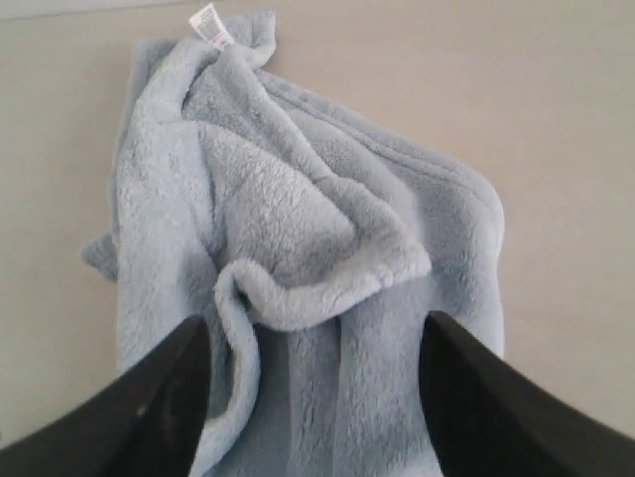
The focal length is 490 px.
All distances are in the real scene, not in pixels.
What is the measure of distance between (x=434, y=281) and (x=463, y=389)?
0.169 m

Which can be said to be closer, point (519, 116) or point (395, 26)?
point (519, 116)

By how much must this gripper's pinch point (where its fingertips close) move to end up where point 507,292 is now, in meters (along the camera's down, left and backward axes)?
(0.006, -0.094, -0.121)

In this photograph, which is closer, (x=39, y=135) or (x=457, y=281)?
(x=457, y=281)

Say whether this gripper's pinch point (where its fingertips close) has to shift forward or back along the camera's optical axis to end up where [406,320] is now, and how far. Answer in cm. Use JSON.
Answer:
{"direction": "forward", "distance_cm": 11.9}

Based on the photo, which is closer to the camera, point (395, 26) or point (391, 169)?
point (391, 169)

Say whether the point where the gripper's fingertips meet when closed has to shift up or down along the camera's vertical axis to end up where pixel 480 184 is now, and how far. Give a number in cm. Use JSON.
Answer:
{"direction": "up", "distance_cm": 4.9}

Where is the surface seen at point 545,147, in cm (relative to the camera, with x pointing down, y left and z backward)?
(-3.8, -12.8, -27.5)

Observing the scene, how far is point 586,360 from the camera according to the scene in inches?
8.48

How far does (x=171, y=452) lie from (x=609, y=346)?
20.0cm

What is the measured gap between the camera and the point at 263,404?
10.19 inches

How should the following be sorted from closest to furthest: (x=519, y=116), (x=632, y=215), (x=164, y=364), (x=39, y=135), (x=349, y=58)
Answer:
1. (x=164, y=364)
2. (x=632, y=215)
3. (x=519, y=116)
4. (x=349, y=58)
5. (x=39, y=135)

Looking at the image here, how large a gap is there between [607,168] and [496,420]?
22.7 centimetres

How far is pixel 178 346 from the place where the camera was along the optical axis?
3.81 inches

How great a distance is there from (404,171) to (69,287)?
0.823 ft

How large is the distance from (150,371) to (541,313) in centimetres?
19.9

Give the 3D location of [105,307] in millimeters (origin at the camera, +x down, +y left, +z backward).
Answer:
(62, 143, -334)

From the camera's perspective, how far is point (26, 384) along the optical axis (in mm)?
327

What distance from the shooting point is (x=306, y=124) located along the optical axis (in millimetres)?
340

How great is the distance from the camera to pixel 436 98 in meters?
0.320

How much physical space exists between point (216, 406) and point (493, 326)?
0.489 feet

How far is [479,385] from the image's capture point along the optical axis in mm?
85

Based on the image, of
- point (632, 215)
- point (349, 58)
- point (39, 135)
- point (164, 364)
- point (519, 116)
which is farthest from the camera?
point (39, 135)

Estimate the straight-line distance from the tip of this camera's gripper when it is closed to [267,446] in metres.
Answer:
0.156

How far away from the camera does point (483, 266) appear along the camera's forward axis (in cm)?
24.8

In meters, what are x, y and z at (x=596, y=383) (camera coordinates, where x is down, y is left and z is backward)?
(0.071, -0.119, -0.210)

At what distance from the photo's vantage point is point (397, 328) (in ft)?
0.779
